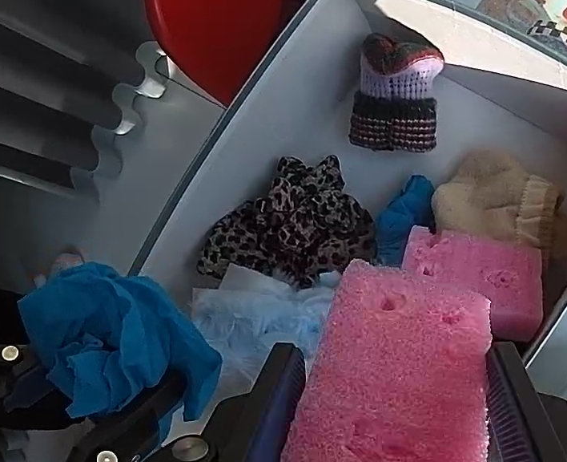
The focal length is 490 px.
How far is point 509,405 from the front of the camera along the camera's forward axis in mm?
84

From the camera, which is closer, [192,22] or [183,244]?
[183,244]

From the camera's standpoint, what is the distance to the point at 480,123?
0.298 m

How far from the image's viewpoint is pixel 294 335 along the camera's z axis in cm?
25.5

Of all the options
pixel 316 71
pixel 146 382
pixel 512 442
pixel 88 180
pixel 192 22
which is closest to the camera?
pixel 512 442

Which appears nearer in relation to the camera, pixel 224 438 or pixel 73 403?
pixel 224 438

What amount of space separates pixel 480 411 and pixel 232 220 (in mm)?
248

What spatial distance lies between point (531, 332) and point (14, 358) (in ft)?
0.710

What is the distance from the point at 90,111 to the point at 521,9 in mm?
1056

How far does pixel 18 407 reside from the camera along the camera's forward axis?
0.158 meters

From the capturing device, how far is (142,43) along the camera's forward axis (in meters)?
1.146

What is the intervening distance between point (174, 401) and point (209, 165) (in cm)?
15.8

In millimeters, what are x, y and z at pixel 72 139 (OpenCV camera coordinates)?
(-530, -216, 1132)

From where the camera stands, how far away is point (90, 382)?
0.146 meters

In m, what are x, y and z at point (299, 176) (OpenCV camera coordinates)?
(0.010, -0.035, 0.313)

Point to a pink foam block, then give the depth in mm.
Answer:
(397,401), 97 mm

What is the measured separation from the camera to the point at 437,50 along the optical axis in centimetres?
27.8

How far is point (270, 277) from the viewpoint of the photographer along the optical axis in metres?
0.288
